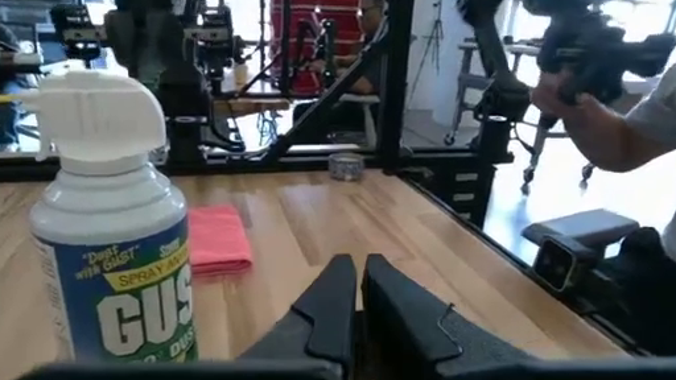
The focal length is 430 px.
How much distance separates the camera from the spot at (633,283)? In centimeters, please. ~43 centimeters.
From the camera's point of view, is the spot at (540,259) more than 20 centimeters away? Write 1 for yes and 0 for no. 1
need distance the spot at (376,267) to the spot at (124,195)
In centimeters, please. ~14 centimeters.
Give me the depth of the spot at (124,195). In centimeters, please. ~18 centimeters.
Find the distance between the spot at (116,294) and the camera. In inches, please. ~7 inches.
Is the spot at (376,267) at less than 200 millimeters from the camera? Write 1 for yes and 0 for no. 1
